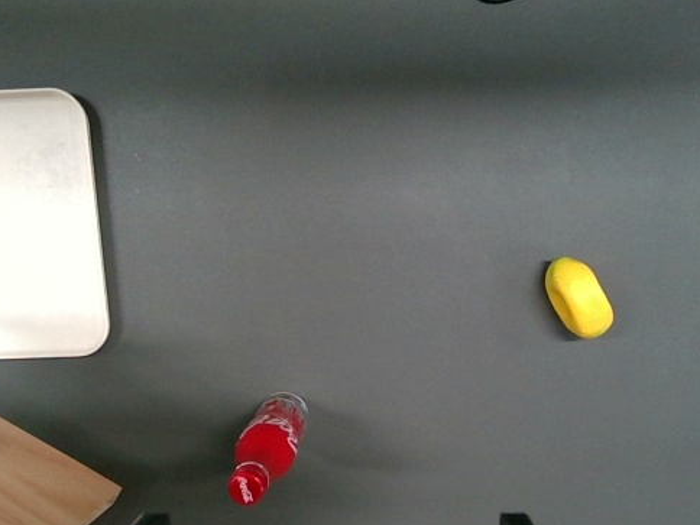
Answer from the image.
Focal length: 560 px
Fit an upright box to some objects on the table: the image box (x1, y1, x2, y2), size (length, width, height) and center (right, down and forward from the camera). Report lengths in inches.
- red soda bottle: [229, 392, 308, 506]; [1.9, 1.6, 7.6]; [-2.7, 6.1, 19.5] in
- yellow object: [545, 257, 615, 338]; [3.3, 1.7, 2.1]; [8.9, 1.4, 21.9] in

